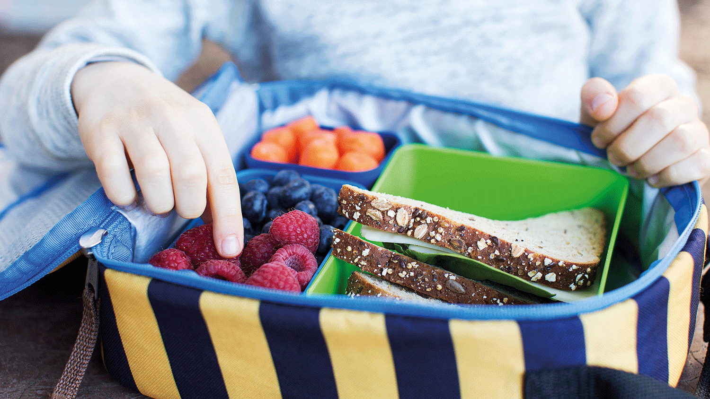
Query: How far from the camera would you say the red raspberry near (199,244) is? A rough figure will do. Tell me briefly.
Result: Somewhere near 17 centimetres.
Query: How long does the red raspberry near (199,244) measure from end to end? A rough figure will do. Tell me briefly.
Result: About 2 centimetres, I think.
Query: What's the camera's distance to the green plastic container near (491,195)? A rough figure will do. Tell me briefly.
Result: Maybe 25 centimetres.
